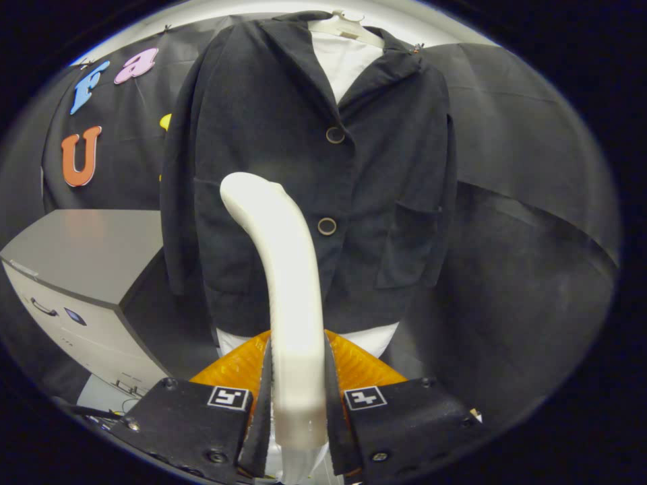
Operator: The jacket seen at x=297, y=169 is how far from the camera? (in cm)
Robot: About 21.7 cm.
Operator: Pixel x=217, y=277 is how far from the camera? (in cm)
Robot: About 24.3 cm.
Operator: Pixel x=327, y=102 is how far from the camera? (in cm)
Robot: About 17.8 cm.
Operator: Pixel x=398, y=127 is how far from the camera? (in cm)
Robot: About 23.2 cm.
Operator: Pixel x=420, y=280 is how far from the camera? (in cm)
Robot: About 36.0 cm.
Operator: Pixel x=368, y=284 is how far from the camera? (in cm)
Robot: About 29.8 cm.
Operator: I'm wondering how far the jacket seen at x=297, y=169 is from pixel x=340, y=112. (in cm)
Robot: Roughly 9.7 cm.
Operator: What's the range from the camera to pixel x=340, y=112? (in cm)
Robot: It's roughly 20.5 cm from the lens.
